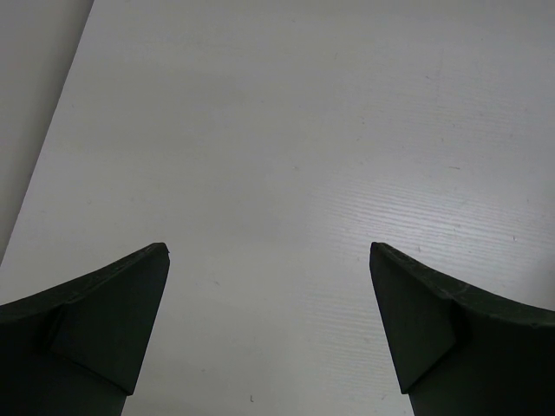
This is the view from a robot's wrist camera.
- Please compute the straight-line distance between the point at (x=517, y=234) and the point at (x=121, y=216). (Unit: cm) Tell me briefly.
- Approximately 36.2 centimetres.
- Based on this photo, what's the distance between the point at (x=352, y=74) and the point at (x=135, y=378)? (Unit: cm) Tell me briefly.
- 32.7 centimetres or so.
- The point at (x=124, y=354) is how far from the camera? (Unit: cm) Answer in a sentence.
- The point at (x=124, y=354) sits about 11.0 centimetres away.
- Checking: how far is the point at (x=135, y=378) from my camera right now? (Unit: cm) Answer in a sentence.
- That's 11.9 centimetres.
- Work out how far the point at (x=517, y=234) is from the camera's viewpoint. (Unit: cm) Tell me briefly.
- About 30.5 centimetres from the camera.
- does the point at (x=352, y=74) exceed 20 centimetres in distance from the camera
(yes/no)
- yes
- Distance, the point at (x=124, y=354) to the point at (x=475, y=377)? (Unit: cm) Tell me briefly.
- About 10.0 centimetres.
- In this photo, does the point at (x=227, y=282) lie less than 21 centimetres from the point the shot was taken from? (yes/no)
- no
